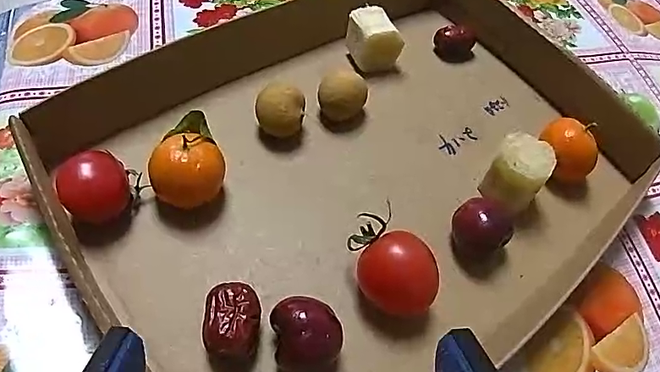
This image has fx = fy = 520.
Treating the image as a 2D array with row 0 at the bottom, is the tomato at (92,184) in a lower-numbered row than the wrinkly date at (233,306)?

No.

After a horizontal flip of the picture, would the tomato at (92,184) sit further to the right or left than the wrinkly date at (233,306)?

Right.

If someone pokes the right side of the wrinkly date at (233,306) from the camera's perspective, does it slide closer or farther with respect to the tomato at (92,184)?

Closer.

